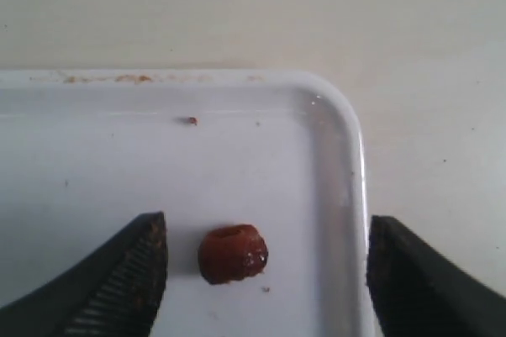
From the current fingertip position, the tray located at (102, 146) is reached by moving 6.5 cm to the left, 1.1 cm up and 4.7 cm forward.
